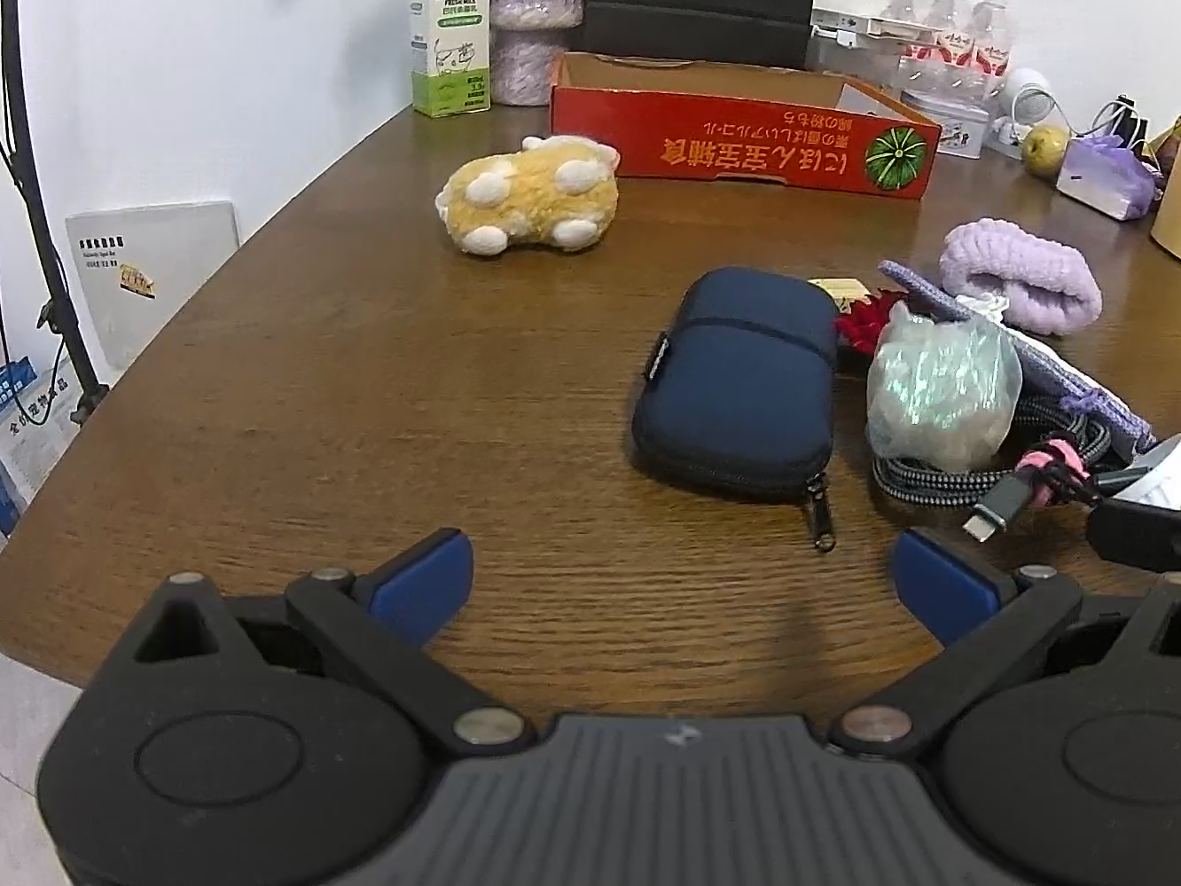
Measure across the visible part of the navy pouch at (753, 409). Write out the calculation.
Real size ≈ 7.3 cm
Edges: (636, 408), (832, 410)
Size in the image = √((832 - 636)² + (410 - 408)²) = 196 px
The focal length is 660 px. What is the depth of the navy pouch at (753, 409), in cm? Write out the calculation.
Distance from the camera = focal length × real size / size in the image = 660 × 7.3 / 196 = 24.6 cm
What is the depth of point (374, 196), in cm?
44.6
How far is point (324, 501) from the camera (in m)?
0.206
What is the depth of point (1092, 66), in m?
0.806
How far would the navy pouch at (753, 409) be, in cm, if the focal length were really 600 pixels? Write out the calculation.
Distance from the camera = focal length × real size / size in the image = 600 × 7.3 / 196 = 22.3 cm
